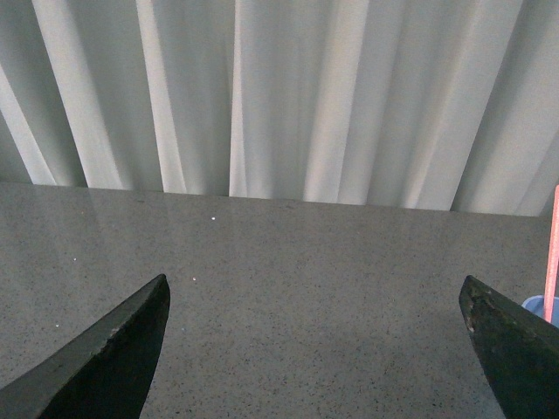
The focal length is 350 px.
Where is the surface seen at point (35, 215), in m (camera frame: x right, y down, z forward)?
(-0.440, 0.001, 0.624)

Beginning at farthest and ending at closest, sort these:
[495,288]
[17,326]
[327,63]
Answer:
[327,63] → [495,288] → [17,326]

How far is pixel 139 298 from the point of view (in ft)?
0.28

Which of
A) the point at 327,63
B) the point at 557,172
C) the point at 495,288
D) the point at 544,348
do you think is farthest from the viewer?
the point at 557,172

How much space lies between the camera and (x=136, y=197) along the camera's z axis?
68.5 centimetres

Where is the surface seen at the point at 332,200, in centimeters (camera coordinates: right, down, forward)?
(10.5, -2.8, 68.7)

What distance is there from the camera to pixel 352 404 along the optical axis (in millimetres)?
339

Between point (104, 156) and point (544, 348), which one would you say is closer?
point (544, 348)

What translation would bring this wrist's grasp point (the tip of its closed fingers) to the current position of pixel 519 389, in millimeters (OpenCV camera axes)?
(45, 18, -24)

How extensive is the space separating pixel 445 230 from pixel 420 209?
0.07 meters

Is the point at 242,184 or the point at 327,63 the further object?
the point at 242,184

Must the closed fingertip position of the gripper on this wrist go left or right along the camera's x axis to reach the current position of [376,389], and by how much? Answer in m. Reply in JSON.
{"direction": "right", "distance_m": 0.090}

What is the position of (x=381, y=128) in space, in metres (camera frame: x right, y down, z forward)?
(0.178, -0.149, 0.604)

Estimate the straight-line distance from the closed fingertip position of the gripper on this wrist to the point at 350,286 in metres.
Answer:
0.40

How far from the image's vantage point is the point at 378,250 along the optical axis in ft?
1.82

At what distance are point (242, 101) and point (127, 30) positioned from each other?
216 mm

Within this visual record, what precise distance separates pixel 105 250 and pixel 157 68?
297mm

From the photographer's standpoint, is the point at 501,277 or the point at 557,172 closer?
the point at 501,277

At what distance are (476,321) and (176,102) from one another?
22.99 inches

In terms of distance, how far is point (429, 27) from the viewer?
515mm

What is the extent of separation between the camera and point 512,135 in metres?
0.58

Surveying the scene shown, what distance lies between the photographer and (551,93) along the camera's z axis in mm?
524

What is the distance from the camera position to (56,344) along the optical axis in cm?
39.1

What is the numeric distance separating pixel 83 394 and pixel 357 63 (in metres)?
0.55

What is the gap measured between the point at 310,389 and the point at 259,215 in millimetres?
345

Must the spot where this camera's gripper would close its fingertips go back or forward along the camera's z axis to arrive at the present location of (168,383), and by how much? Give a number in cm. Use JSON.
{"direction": "forward", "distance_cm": 25.3}

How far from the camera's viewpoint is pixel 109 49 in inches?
22.57
